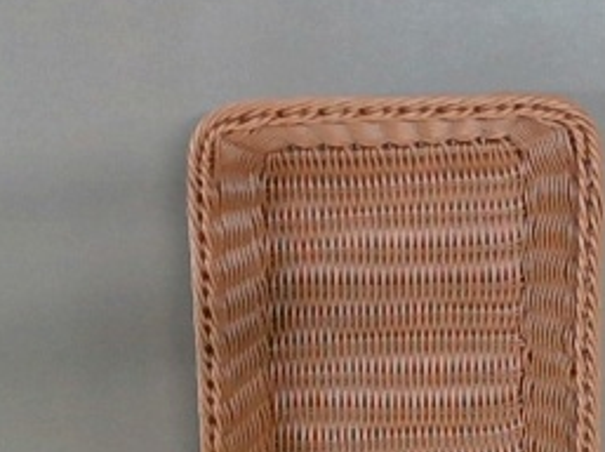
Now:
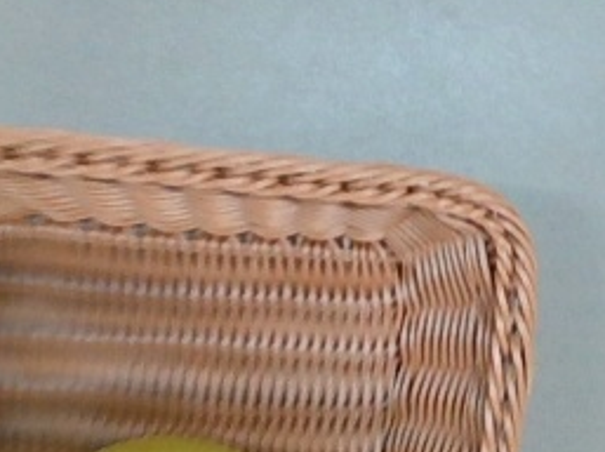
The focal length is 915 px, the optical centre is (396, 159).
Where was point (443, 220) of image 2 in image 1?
[540, 121]
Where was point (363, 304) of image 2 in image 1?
[498, 178]
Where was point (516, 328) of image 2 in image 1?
[593, 184]
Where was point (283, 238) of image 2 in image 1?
[443, 142]
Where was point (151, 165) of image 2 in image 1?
[361, 111]
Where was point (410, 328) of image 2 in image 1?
[530, 190]
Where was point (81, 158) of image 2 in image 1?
[321, 112]
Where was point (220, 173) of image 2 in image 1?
[401, 110]
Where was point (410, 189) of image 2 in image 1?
[517, 106]
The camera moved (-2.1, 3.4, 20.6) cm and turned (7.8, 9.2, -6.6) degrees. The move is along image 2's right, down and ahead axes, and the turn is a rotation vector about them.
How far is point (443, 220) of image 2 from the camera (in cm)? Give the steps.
In image 1: (540, 121)
Lens distortion: small
Corrected for the turn = (540, 121) rotated by (-7.8, -9.2, 6.6) degrees = (389, 254)
Shift in x = 389 - 443 = -54 px
Pixels from centre = 389 - 396 = -7 px
Depth = (focal length * move right - pixels from centre * move ahead) / shift = (915 * (-2.1) - (-7) * 20.6) / (-54) = (-1921.5 - (-144.2)) / (-54) = -1777.3 / (-54) = 32.9 cm
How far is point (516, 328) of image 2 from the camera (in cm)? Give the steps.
In image 1: (593, 184)
Lens distortion: small
Corrected for the turn = (593, 184) rotated by (-7.8, -9.2, 6.6) degrees = (434, 322)
Shift in x = 434 - 516 = -82 px
Pixels from centre = 434 - 396 = 38 px
Depth = (focal length * move right - pixels from centre * move ahead) / shift = (915 * (-2.1) - 38 * 20.6) / (-82) = (-1921.5 - 782.8) / (-82) = -2704.3 / (-82) = 33.0 cm
